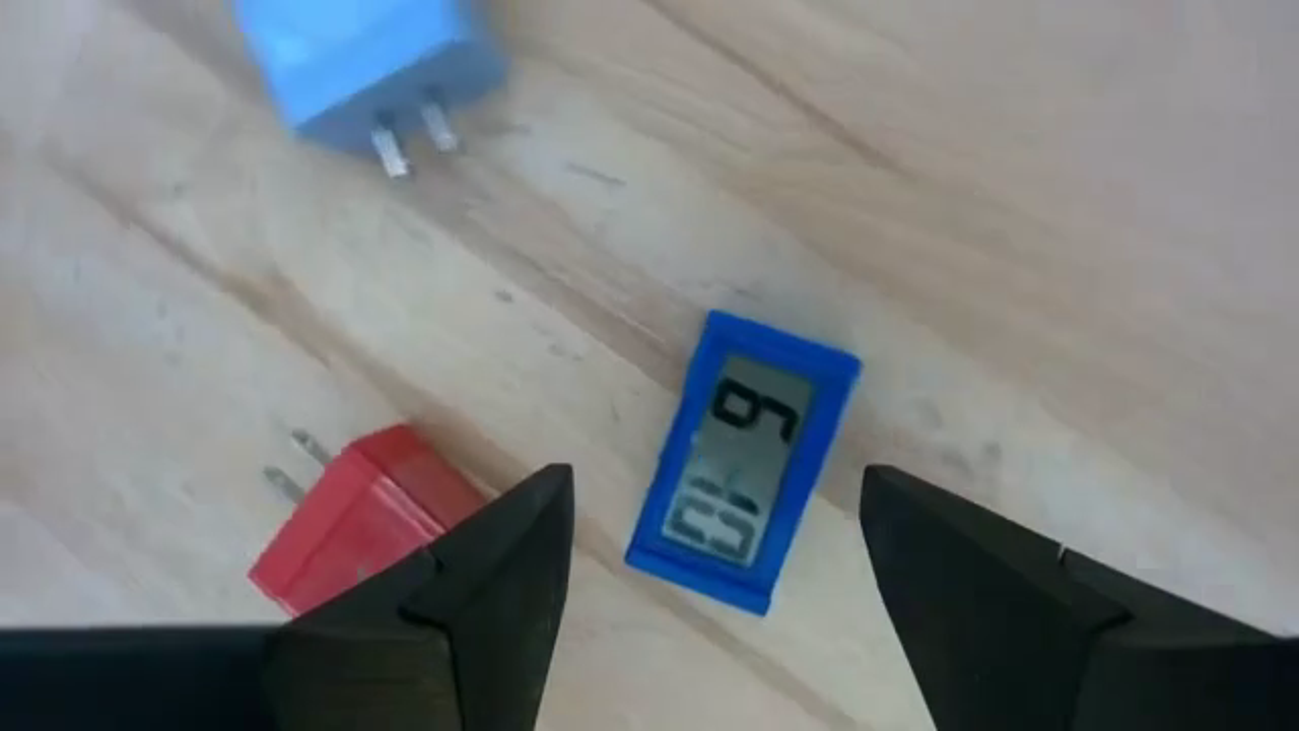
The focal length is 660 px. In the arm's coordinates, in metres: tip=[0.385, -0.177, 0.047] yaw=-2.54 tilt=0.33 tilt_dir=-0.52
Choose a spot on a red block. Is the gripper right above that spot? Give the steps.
Red block: at (390, 498)
Spot straight below the gripper: (725, 449)
Gap right in the image ≈ -0.074 m
Gap up in the image ≈ -0.011 m
Image right, in the arm's axes = (cos(yaw), sin(yaw)) = (cos(-2.54), sin(-2.54)) = (-0.824, -0.566)
Image up, in the arm's axes = (-sin(yaw), cos(yaw)) = (0.566, -0.824)
Move = gap right × image right + gap up × image up = -0.074 × (-0.824, -0.566) + (-0.011) × (0.566, -0.824) = (0.055, 0.051) m
Target = tip + move = (0.385, -0.177) + (0.055, 0.051) = (0.440, -0.126) m
Length of the move = √(0.055² + 0.051²) = 0.075 m
Lined up (within 0.02 m)? 0.075 ≥ 0.02, so no
